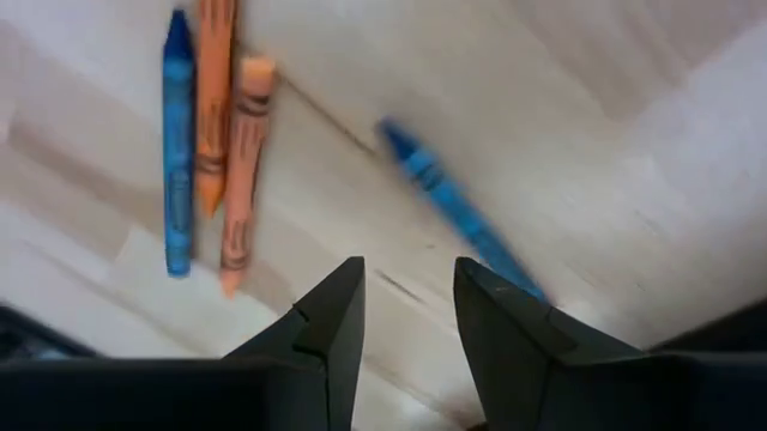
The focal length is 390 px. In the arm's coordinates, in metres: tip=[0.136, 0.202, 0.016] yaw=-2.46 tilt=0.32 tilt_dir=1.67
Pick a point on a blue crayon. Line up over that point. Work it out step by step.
Blue crayon: pixel (461, 214)
Where the gripper would land: (425, 234)
Offset right in the picture ≈ 0.010 m
Offset up in the picture ≈ 0.009 m
Picture right, in the arm's axes = (cos(yaw), sin(yaw)) = (cos(-2.46), sin(-2.46)) = (-0.777, -0.630)
Picture up, in the arm's axes = (-sin(yaw), cos(yaw)) = (0.630, -0.777)
Move = offset right × picture right + offset up × picture up = 0.010 × (-0.777, -0.630) + 0.009 × (0.630, -0.777) = (-0.002, -0.013) m
Goal = tip + move = (0.136, 0.202) + (-0.002, -0.013) = (0.134, 0.189) m
Length of the move = √((-0.002)² + (-0.013)²) = 0.013 m
Lined up to begin with (within 0.02 m)? 0.013 < 0.02, so yes
